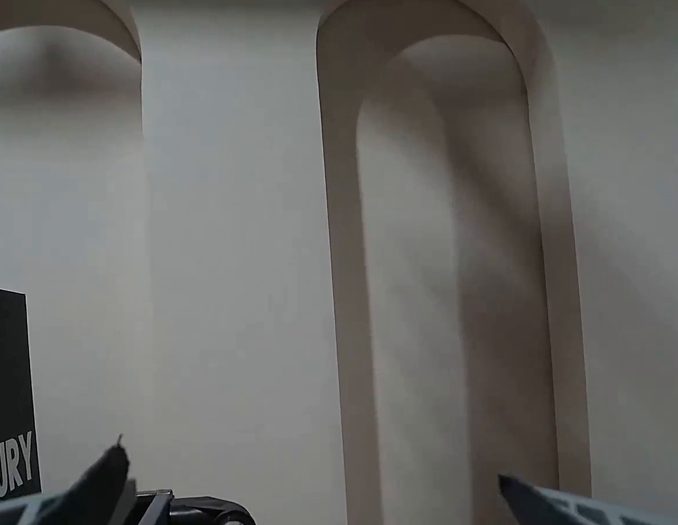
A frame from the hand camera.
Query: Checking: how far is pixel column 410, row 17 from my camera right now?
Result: 1.981 m or so.
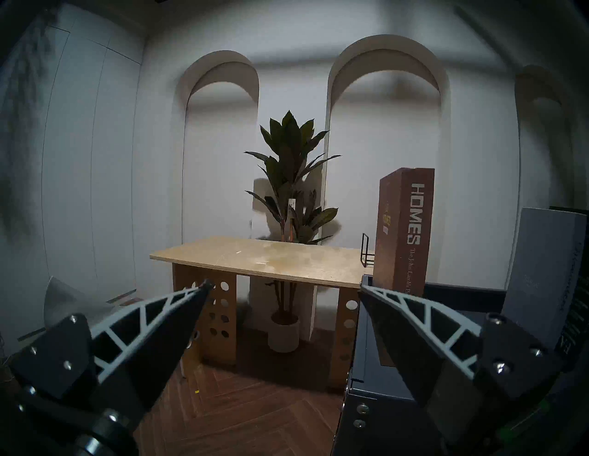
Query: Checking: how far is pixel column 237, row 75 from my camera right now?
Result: 1.745 m or so.
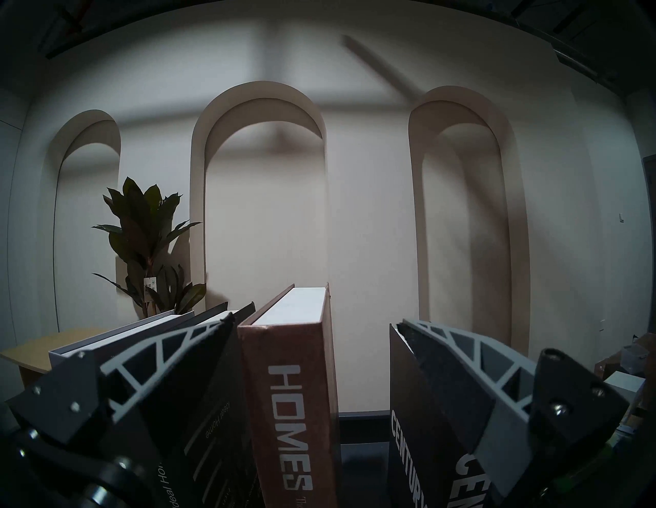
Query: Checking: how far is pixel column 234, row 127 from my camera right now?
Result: 1.579 m or so.
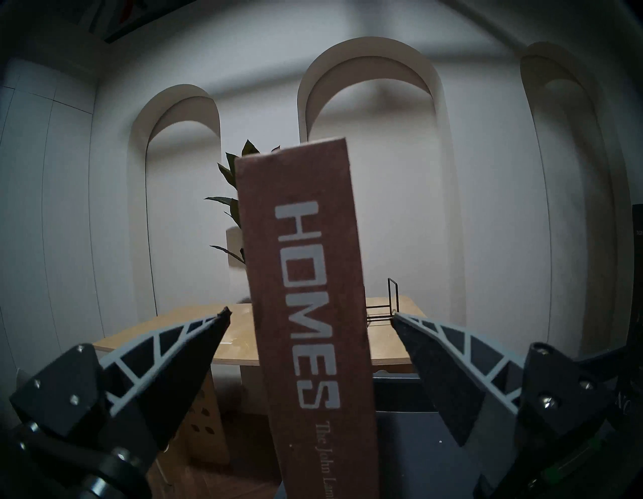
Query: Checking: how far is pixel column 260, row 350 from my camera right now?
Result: 0.088 m or so.
